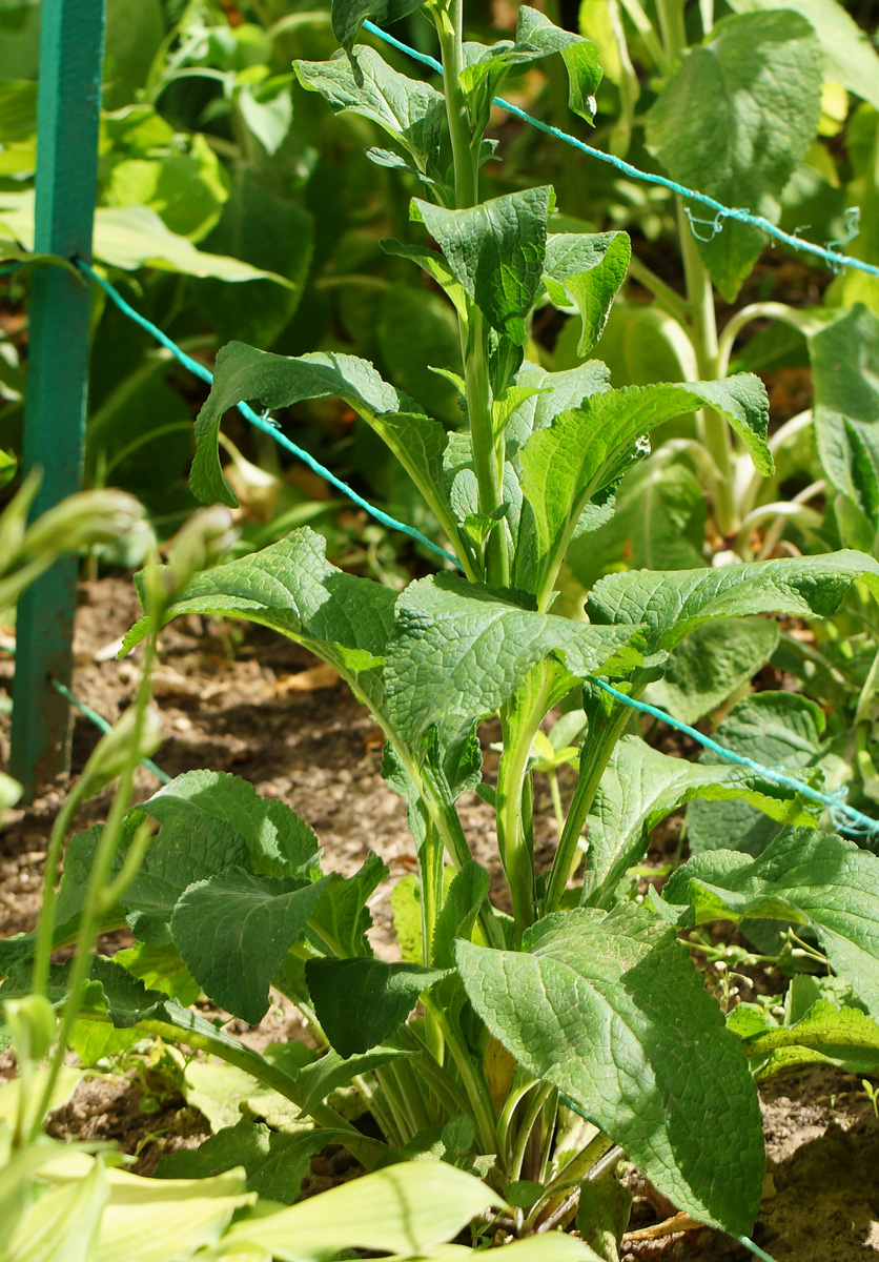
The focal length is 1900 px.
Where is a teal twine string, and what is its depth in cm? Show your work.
Position in the image: (263, 418)
Edge pixels: (77, 263), (455, 566)
Apparent span = √((455 − 77)² + (566 − 263)²) = 484 px
True span ≈ 30.6 cm
Distance = focal length × true span / apparent span = 1900 × 30.6 / 484 = 120.1 cm
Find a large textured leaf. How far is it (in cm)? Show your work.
Position in the image: (632, 1050)
Edge pixels: (526, 934), (758, 1204)
Apparent span = √((758 − 526)² + (1204 − 934)²) = 356 px
True span ≈ 17.2 cm
Distance = focal length × true span / apparent span = 1900 × 17.2 / 356 = 91.8 cm
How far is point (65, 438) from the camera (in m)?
1.46
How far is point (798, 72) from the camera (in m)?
1.48
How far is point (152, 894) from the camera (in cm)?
104.0
